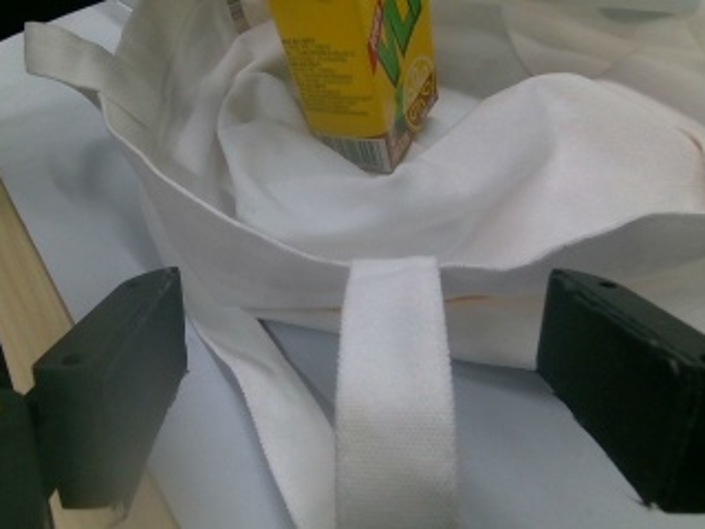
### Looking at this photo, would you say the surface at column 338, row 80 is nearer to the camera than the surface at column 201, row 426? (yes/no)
no

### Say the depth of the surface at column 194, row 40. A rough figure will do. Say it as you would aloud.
twenty-seven centimetres

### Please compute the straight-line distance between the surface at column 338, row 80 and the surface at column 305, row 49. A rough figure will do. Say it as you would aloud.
two centimetres

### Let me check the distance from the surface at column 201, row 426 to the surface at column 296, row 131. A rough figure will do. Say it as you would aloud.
thirteen centimetres

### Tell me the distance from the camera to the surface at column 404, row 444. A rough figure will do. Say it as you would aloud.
seven centimetres

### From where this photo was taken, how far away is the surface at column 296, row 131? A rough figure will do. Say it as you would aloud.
twenty-one centimetres

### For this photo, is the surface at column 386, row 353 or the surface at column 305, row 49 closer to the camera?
the surface at column 386, row 353

